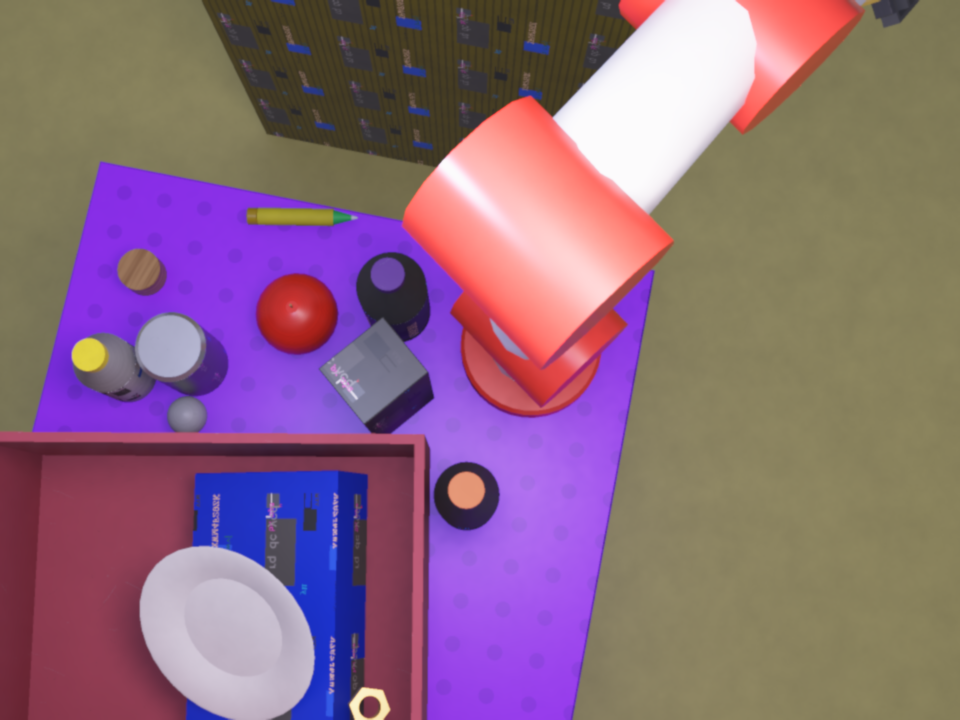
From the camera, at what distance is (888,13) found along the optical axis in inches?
36.95

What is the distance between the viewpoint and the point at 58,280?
210.5 cm

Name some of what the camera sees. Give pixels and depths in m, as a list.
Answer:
- box [380, 379]: 1.110 m

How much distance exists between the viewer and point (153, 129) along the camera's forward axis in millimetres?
2144

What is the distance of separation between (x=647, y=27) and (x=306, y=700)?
68.1 centimetres

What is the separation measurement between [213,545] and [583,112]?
64.7 centimetres

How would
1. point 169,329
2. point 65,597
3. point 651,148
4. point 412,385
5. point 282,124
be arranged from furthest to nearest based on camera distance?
point 282,124
point 65,597
point 169,329
point 412,385
point 651,148

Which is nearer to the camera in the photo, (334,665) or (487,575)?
(334,665)

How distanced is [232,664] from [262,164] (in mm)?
1143

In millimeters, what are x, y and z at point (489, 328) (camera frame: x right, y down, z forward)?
(8, -27, 1105)

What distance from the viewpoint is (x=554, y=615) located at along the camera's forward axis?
4.182 feet

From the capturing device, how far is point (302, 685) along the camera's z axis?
1140mm

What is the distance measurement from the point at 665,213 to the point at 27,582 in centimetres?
124.6

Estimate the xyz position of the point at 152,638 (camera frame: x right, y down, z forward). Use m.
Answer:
(-0.303, 0.258, 1.183)

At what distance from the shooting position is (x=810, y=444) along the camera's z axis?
207.5 centimetres

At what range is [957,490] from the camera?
206.6cm

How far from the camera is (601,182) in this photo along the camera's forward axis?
717 mm

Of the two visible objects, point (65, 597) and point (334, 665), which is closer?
point (334, 665)
